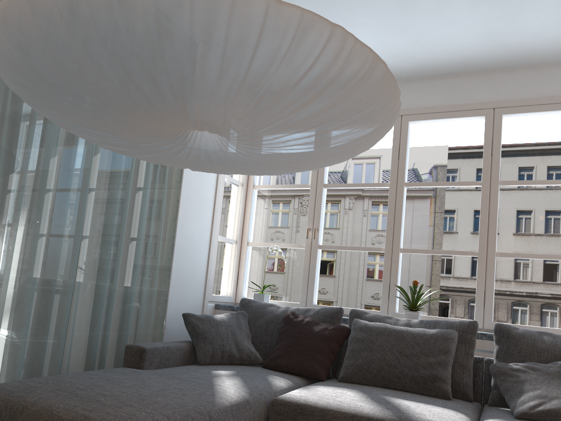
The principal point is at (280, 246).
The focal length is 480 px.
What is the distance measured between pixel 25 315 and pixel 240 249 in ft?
7.17

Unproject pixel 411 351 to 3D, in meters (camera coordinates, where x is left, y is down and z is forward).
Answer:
(-0.77, 0.62, 2.86)

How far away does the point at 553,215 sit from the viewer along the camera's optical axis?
5112cm

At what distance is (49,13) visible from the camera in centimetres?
124

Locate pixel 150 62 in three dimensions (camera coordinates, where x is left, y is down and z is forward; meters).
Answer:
(0.35, -0.49, 1.29)

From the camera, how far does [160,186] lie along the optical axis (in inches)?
134

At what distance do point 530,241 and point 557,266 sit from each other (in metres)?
3.72

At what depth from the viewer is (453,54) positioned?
3.54m

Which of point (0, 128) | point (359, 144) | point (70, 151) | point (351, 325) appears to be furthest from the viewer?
point (351, 325)

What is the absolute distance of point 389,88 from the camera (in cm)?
153

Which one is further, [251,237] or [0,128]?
[251,237]

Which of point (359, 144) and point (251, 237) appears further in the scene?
point (251, 237)

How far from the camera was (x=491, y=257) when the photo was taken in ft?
11.5

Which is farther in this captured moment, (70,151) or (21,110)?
(70,151)

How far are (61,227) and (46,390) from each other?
0.99 meters

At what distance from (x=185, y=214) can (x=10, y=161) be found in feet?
4.70

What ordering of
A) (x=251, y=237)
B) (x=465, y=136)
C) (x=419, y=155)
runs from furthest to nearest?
(x=419, y=155)
(x=251, y=237)
(x=465, y=136)

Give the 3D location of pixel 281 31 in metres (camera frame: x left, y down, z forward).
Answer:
(0.00, -0.55, 1.23)

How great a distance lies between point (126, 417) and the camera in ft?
5.77

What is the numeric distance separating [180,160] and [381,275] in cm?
5947

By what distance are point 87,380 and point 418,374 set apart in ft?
5.80

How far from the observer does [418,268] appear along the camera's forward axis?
57760 mm

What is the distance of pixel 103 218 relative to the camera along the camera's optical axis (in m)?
2.94
